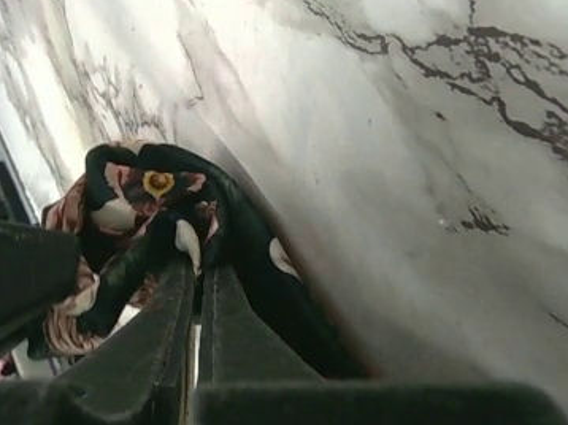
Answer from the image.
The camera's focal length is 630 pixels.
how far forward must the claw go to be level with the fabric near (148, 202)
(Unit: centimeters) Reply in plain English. 0.9 centimeters.
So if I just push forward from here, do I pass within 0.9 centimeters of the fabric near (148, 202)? No
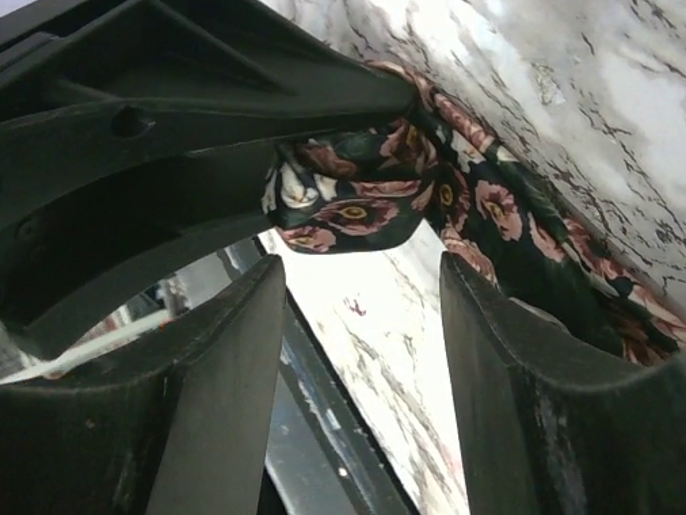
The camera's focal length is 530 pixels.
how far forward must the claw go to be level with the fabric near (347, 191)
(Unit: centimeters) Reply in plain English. 1.6 centimeters.
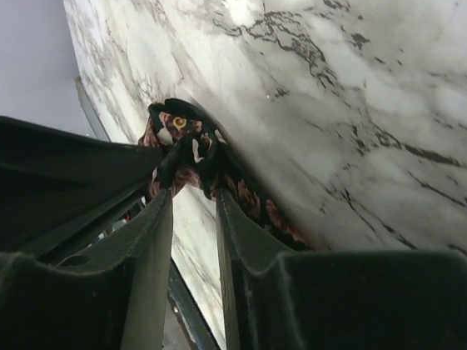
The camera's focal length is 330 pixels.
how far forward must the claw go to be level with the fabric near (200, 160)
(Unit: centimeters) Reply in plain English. 2.3 centimeters.
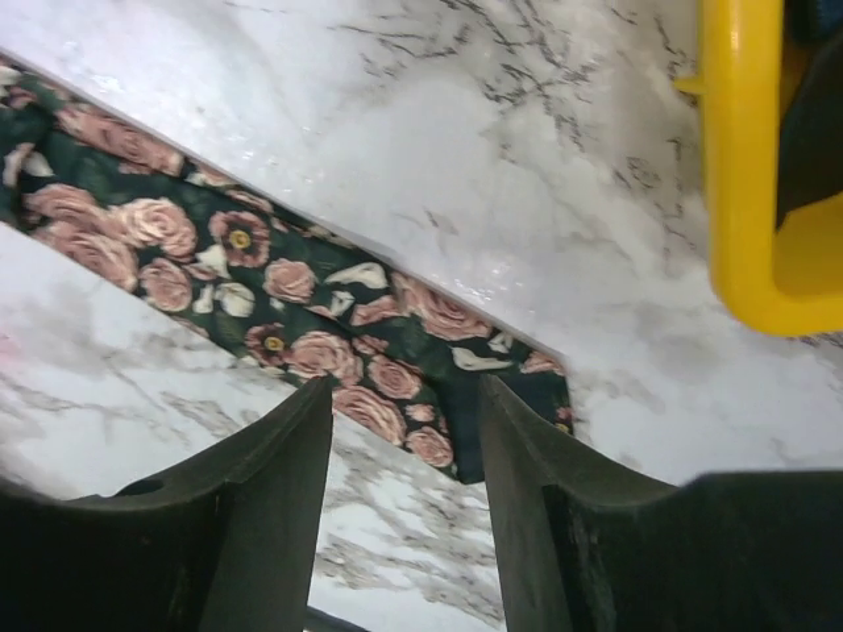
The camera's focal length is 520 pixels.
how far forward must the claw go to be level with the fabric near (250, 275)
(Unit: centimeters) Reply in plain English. 7.1 centimeters.
